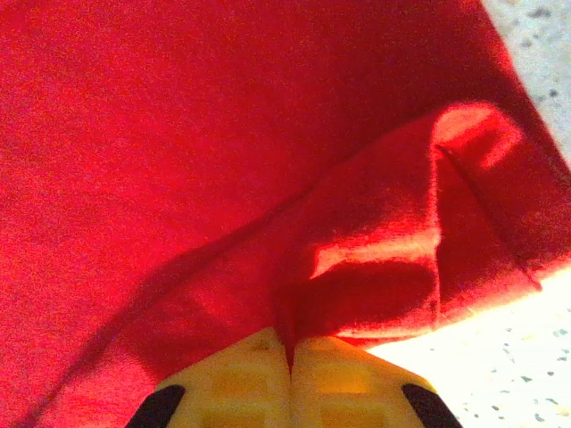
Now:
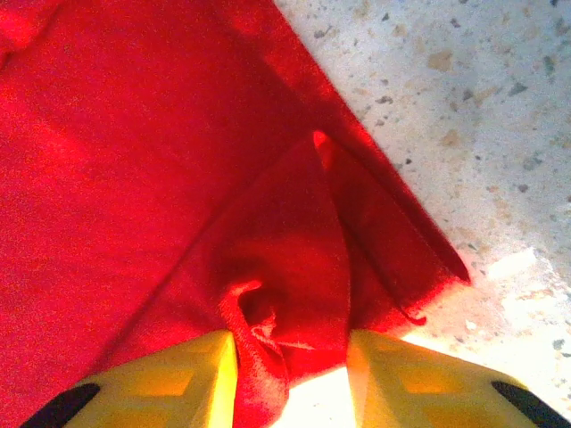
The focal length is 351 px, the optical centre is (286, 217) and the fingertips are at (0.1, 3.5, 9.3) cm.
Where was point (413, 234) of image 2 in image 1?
[553, 181]
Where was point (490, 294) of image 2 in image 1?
out of view
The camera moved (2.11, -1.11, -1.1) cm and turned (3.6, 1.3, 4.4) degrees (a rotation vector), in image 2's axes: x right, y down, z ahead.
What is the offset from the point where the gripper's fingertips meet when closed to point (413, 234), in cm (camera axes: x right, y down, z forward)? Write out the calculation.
Match in image 1: (553, 181)
Lens distortion: small
With the camera's turn undone = (553, 181) rotated by (-3.6, -1.3, -4.4) degrees = (536, 184)
Parallax in x = 536 - 413 = 123 px
Pixels from centre = 536 - 286 = 250 px
Depth = (focal length * move right - pixels from centre * move ahead) / parallax = (351 * 2.11 - 250 * (-1.1)) / 123 = (740.61 - (-275)) / 123 = 1015.61 / 123 = 8.3 cm
Right of the camera = (x - centre x) * depth / focal length = (413 - 286) * 8.3 / 351 = 3.0 cm
Down from the camera = (y - centre y) * depth / focal length = (234 - 217) * 8.3 / 351 = 0.4 cm
From the fingertips = (right, down, depth) - fingertips = (3.0, 0.4, 8.3) - (0.1, 3.5, 9.3) = (2.9, -3.1, -1.0) cm
Is that point where the fingertips would close? no
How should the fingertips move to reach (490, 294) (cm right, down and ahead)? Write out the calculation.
Match in image 1: out of view, so can't triangulate
Depth ≈ 8.8 cm
Right of the camera = (x - centre x) * depth / focal length = (490 - 286) * 8.8 / 351 = 5.1 cm
Down from the camera = (y - centre y) * depth / focal length = (294 - 217) * 8.8 / 351 = 1.9 cm
From the fingertips = (right, down, depth) - fingertips = (5.1, 1.9, 8.8) - (0.1, 3.5, 9.3) = (5.0, -1.6, -0.5) cm
Is that point where the fingertips would close? no
